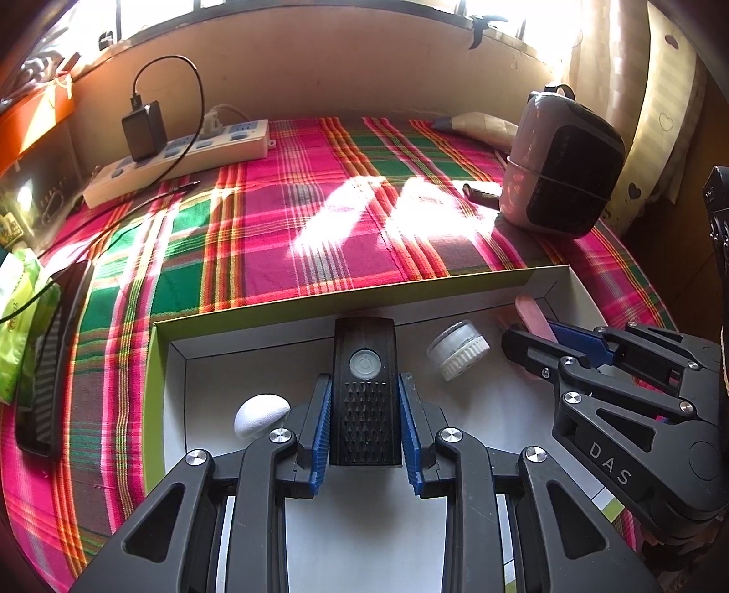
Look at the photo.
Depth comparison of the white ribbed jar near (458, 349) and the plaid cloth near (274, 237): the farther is the plaid cloth.
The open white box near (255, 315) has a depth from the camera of 11 centimeters.
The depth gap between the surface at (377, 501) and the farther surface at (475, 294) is 4 centimeters.
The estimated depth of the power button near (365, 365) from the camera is 11 centimeters.
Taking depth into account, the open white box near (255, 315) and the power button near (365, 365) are 5 centimeters apart.
